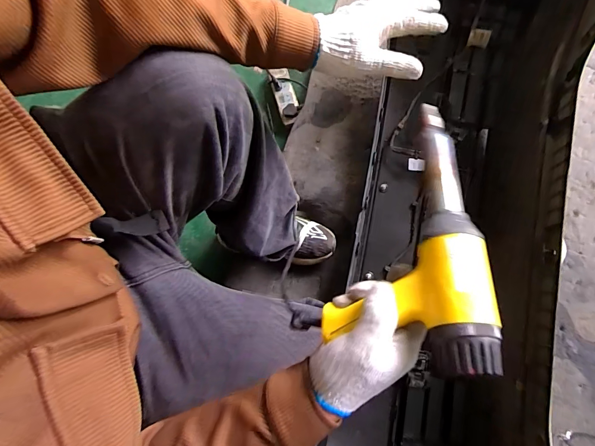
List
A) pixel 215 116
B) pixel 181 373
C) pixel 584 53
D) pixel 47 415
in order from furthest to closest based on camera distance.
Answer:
1. pixel 584 53
2. pixel 181 373
3. pixel 215 116
4. pixel 47 415

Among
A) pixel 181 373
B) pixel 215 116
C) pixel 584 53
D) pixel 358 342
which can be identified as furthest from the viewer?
pixel 584 53

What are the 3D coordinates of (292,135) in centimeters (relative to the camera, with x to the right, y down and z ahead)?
(-0.9, -22.2, 85.4)

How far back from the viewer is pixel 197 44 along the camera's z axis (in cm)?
35.3

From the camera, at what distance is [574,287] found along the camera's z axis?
74.9cm

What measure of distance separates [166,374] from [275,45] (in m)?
0.446

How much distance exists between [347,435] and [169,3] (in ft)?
2.622

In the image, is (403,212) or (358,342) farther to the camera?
(403,212)

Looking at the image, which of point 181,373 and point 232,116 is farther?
point 181,373

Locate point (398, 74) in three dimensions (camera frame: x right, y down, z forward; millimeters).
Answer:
(130, -188, 413)

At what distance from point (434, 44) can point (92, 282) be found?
2.990ft

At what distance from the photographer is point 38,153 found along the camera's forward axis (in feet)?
0.855

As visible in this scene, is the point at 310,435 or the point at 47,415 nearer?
the point at 47,415

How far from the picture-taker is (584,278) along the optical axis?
0.752 meters

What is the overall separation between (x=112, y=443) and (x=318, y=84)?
2.702ft

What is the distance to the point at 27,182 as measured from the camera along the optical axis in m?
0.256

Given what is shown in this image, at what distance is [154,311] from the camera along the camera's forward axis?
1.512 feet

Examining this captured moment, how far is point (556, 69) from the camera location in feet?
2.116

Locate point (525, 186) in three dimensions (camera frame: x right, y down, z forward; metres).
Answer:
(0.542, -0.087, 0.745)

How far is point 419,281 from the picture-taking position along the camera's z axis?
1.022 ft

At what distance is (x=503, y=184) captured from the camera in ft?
2.576

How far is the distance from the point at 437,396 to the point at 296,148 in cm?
65.5
